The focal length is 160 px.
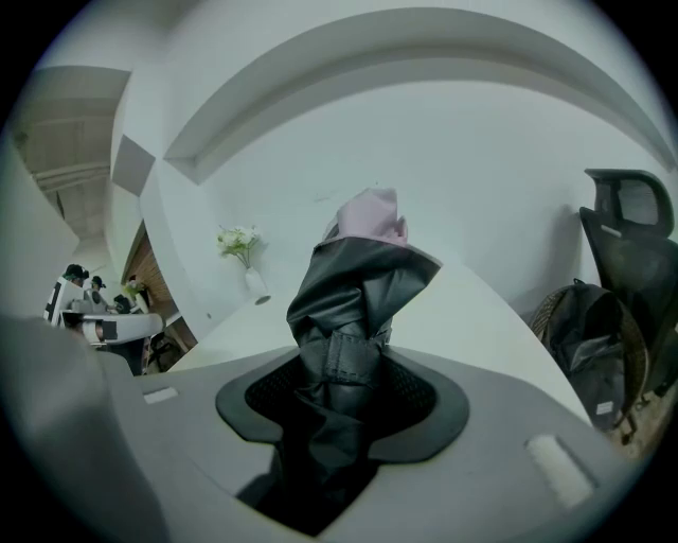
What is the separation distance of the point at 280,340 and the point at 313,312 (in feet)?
0.994

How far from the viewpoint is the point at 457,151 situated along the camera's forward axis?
318mm

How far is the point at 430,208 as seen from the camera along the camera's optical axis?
40.1 cm

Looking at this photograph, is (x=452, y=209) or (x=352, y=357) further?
(x=452, y=209)

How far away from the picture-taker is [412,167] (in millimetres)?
370

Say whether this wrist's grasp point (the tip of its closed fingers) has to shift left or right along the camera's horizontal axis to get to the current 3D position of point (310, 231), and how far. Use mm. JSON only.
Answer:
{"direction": "left", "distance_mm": 91}

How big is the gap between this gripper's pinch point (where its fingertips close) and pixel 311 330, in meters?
0.020

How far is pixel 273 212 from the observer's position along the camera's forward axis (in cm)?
52.1

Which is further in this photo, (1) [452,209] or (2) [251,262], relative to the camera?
(2) [251,262]

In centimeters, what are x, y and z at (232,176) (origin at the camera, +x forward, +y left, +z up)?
(49.9, 41.8, 35.9)

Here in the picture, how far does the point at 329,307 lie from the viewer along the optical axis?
0.319 feet

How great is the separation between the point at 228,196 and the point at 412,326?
2.491 ft

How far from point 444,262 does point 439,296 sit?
17.0 centimetres

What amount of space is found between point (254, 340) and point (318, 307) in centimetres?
36.1

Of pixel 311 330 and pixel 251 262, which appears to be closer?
pixel 311 330

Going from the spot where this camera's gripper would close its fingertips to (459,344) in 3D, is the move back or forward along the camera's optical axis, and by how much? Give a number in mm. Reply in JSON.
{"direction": "forward", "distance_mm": 103}

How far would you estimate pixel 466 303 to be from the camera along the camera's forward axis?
282 mm

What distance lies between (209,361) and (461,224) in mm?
777

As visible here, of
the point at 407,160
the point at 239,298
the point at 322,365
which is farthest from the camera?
the point at 239,298

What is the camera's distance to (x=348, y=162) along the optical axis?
40.7 centimetres

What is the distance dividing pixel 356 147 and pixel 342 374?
0.504 metres

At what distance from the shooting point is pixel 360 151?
386 millimetres

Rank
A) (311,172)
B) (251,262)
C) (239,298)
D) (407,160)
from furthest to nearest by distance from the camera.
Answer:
(239,298)
(251,262)
(311,172)
(407,160)

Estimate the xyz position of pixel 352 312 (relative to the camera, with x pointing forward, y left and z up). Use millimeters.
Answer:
(97, -7, -27)

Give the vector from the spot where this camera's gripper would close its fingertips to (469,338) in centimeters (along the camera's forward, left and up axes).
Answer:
(10.3, -22.0, -6.2)

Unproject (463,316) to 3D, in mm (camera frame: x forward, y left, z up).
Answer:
(256, -235, -91)

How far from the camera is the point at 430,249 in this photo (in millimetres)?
444
